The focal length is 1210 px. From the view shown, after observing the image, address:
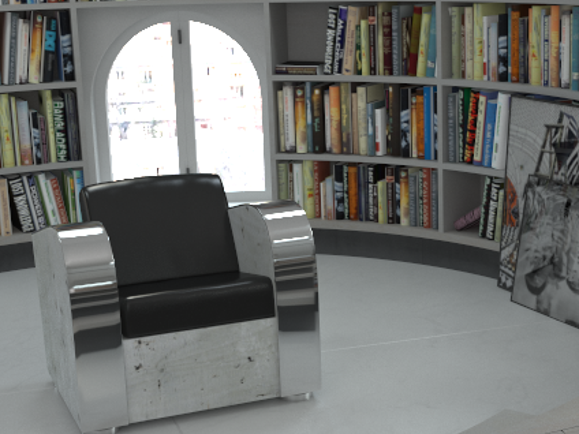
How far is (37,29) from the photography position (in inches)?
233

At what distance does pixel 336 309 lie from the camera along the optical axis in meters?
5.17

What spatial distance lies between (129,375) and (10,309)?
1.67 metres

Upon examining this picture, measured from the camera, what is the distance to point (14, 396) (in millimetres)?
4302

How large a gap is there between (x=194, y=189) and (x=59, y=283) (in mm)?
710

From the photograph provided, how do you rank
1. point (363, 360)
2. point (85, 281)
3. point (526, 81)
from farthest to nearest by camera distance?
point (526, 81) → point (363, 360) → point (85, 281)

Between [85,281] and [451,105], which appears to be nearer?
[85,281]

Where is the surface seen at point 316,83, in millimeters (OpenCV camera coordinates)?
(135, -664, 6060)

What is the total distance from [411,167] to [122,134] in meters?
25.2

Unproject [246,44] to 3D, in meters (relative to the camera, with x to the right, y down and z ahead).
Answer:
(-0.22, -0.91, 6.45)

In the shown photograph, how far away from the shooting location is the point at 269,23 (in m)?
5.94

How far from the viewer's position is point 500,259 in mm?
5359

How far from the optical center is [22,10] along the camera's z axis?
19.2ft

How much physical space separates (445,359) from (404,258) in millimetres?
1459

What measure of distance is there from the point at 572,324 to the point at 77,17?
9.95 feet

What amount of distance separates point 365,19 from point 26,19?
5.38ft

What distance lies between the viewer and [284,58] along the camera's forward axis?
20.4ft

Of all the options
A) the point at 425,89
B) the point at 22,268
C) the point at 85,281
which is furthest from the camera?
the point at 22,268

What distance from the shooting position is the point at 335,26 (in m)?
5.87

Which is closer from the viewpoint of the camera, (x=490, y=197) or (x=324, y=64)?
(x=490, y=197)

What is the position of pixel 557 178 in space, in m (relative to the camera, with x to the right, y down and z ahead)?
(1.11, -0.16, 4.96)

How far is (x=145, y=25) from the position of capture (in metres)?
6.44

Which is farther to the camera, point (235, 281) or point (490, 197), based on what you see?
point (490, 197)
